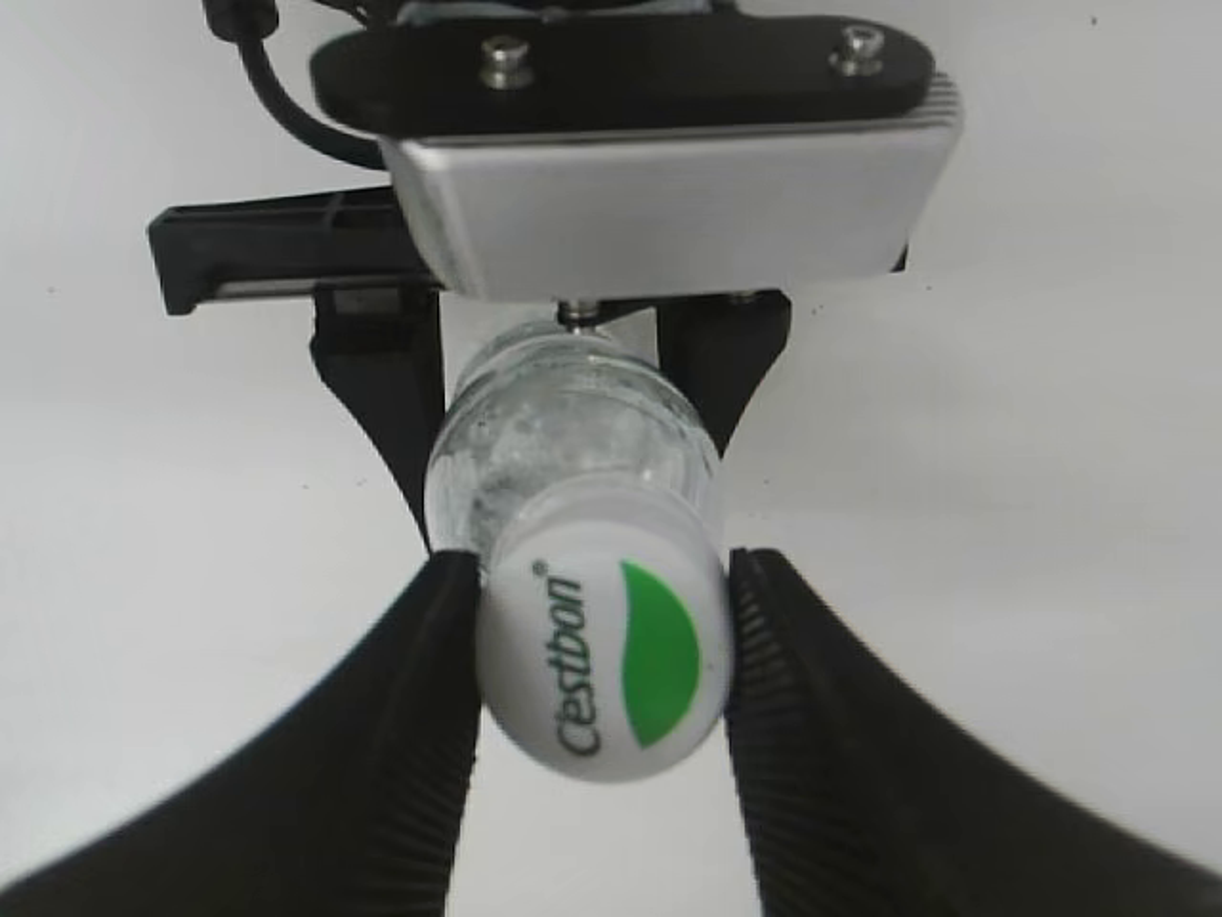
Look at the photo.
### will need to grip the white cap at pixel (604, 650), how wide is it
About 0.028 meters.

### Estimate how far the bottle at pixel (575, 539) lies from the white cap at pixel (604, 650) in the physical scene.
About 0.012 meters.

